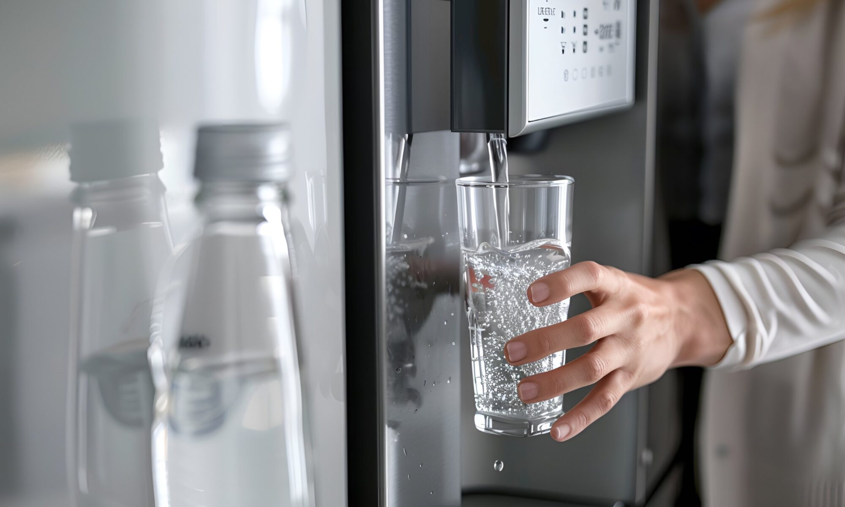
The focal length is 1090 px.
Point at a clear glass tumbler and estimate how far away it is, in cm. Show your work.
Pixel: (502, 281)
Endpoints: (507, 433), (514, 177)
Apparent size = √((514 - 507)² + (433 - 177)²) = 256 px
Actual size ≈ 13.6 cm
Distance = focal length · actual size / apparent size = 1090 · 13.6 / 256 = 57.9 cm
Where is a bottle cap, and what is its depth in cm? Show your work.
Pixel: (243, 153)
Endpoints: (196, 154), (290, 151)
Apparent size = √((290 - 196)² + (154 - 151)²) = 94 px
Actual size ≈ 3.8 cm
Distance = focal length · actual size / apparent size = 1090 · 3.8 / 94 = 44.1 cm
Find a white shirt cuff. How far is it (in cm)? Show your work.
Pixel: (728, 312)
Endpoints: (714, 260), (741, 366)
Apparent size = √((741 - 714)² + (366 - 260)²) = 109 px
Actual size ≈ 7.4 cm
Distance = focal length · actual size / apparent size = 1090 · 7.4 / 109 = 74.0 cm
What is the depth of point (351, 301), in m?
0.53
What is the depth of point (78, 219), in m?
0.39
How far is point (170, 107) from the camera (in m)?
0.41
